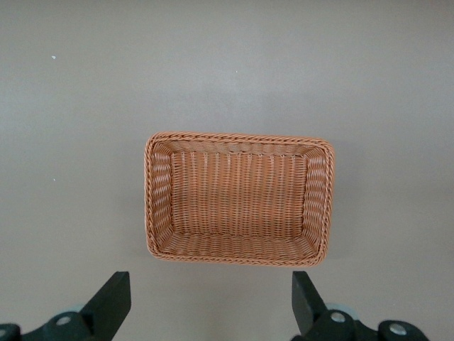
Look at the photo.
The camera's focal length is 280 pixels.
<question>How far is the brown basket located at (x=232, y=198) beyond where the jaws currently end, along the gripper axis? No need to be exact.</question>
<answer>39 centimetres</answer>
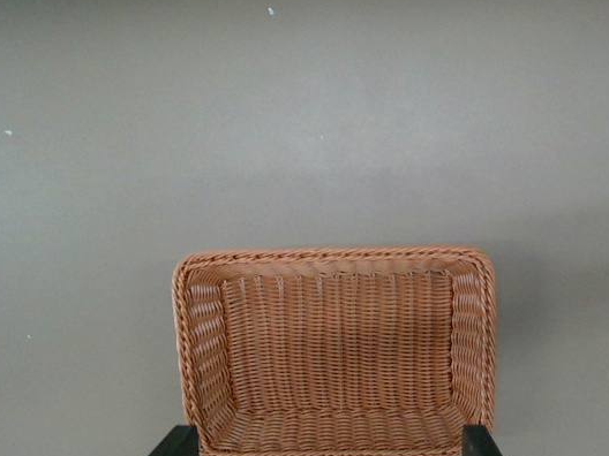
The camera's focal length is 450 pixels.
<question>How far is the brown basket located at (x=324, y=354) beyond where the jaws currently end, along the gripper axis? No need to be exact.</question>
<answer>37 centimetres</answer>
